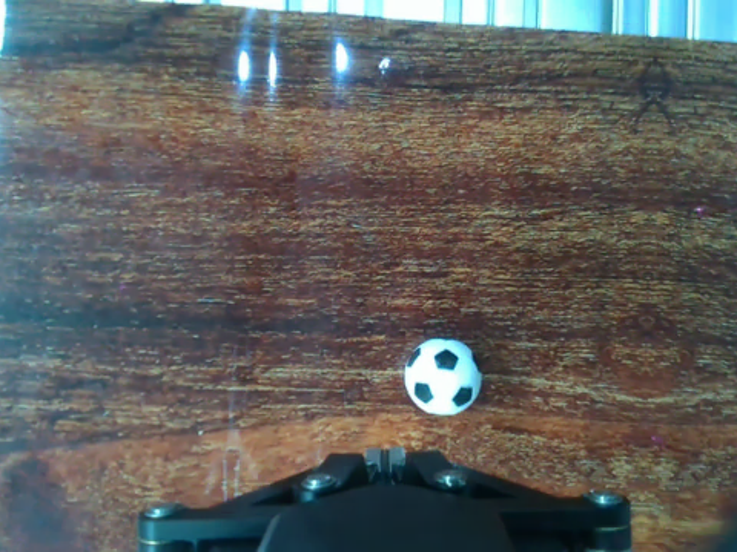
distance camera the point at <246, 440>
33.6 centimeters
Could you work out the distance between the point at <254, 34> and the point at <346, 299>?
13.8 centimeters
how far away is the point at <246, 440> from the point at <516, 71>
22.5 centimeters
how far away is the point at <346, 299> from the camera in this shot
33.9 centimeters
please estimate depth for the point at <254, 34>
34.3 centimeters
